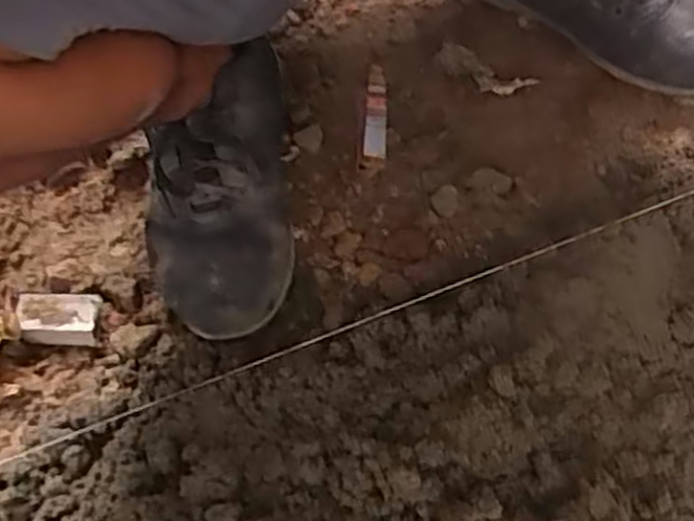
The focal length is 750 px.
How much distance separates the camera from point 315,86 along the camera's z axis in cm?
65.3

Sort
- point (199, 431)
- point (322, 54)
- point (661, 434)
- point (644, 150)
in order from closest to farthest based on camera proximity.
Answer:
point (661, 434)
point (199, 431)
point (644, 150)
point (322, 54)

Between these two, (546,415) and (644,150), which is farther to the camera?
(644,150)

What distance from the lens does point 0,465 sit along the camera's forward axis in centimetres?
55.1

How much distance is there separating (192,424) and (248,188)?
0.168 metres

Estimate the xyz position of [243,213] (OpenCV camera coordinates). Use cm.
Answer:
(-7.1, -3.3, 56.1)

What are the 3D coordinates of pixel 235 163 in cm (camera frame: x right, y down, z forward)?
(-7.6, -6.8, 55.7)

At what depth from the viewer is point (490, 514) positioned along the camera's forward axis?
42.0 cm

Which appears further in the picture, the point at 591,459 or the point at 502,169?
the point at 502,169

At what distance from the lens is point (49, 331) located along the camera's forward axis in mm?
612

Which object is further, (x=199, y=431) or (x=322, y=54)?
(x=322, y=54)

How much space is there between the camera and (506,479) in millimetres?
456

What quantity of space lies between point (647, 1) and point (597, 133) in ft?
0.345

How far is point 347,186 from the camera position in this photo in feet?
2.005

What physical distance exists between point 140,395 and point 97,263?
4.83 inches

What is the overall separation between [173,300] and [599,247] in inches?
12.06

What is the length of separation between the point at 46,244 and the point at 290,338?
0.218 m

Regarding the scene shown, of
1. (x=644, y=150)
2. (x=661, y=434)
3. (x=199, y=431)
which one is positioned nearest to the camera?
(x=661, y=434)

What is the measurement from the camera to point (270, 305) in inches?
22.12

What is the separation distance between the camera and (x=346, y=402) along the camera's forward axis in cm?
49.9

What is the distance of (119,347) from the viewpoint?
595 mm

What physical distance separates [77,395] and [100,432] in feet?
0.164

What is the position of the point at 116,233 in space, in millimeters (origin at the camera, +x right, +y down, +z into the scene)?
(-179, -20, 639)
